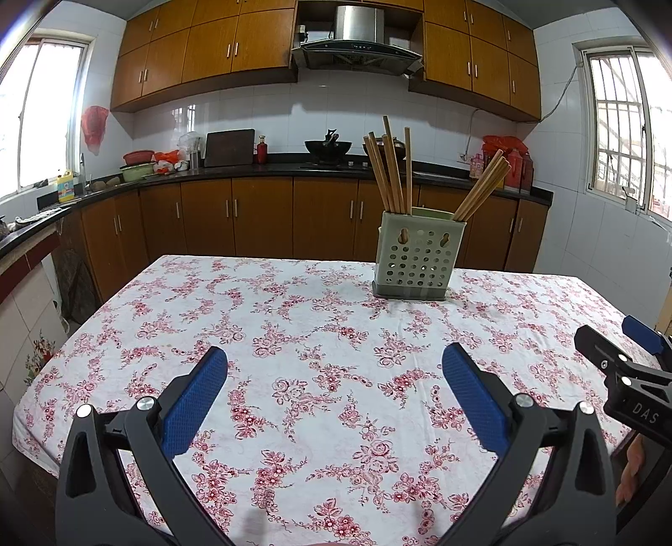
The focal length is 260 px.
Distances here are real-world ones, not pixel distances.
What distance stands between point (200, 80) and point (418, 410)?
2117 millimetres

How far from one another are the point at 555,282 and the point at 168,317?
2.935 ft

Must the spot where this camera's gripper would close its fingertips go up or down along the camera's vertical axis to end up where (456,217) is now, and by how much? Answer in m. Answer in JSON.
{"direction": "up", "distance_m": 0.120}

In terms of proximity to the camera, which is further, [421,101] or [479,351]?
[421,101]

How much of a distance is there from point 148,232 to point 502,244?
259.3 centimetres

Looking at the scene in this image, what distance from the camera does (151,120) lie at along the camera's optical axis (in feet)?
5.38

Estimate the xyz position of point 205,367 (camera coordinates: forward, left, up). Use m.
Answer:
(0.087, 0.051, -0.037)

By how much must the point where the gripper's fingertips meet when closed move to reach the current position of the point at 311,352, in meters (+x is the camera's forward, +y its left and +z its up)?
(0.170, 0.029, -0.060)

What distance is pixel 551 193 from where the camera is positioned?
1.45 metres

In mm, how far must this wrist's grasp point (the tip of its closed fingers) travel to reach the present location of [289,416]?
138

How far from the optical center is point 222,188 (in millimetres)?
1423

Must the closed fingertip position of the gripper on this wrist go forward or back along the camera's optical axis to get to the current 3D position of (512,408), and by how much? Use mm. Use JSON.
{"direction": "back", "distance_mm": 71}

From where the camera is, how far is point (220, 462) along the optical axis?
0.16 meters

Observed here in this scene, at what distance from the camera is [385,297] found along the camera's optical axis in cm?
42.7

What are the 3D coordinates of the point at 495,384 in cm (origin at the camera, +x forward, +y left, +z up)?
(7.3, -5.7, -4.0)

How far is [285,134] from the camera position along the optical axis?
1.81 metres

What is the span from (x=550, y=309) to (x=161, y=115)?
2823 mm

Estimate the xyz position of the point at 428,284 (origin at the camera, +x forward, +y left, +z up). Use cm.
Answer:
(41.8, -15.7, -1.9)

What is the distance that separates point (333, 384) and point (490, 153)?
2288 millimetres

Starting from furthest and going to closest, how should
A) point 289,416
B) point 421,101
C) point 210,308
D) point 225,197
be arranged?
point 421,101 > point 225,197 > point 210,308 > point 289,416

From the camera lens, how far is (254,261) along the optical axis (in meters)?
0.52

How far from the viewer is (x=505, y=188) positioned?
1.69 m

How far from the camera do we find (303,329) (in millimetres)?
339

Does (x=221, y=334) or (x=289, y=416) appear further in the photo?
(x=221, y=334)

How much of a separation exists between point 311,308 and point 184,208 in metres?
1.51

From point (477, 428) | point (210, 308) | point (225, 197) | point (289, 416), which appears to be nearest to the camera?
point (477, 428)

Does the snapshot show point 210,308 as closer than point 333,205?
Yes
